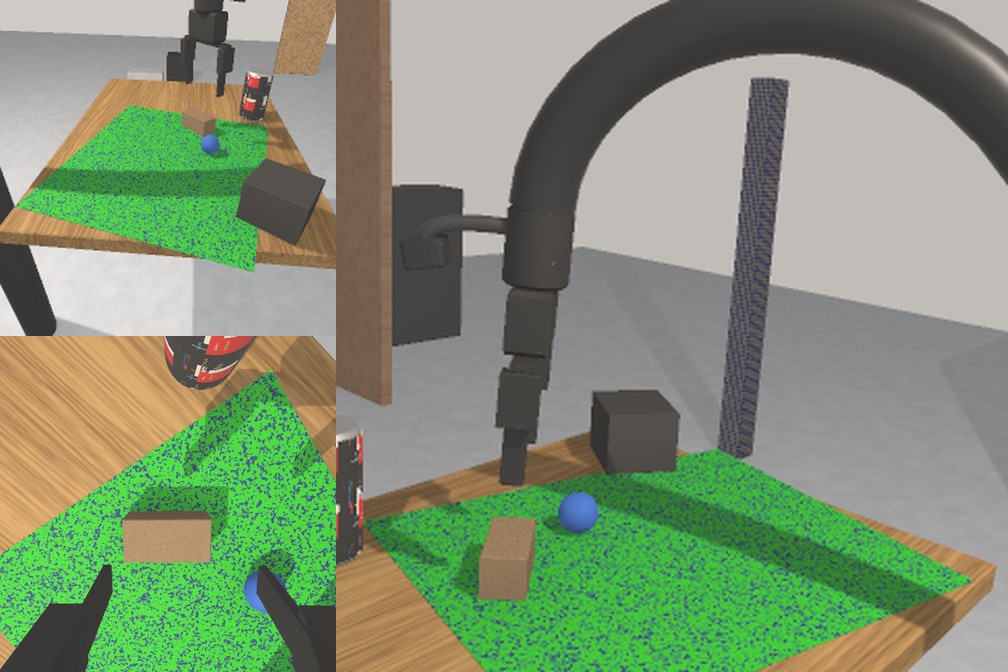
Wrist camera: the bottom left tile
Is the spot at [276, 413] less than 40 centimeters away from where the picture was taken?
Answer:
Yes
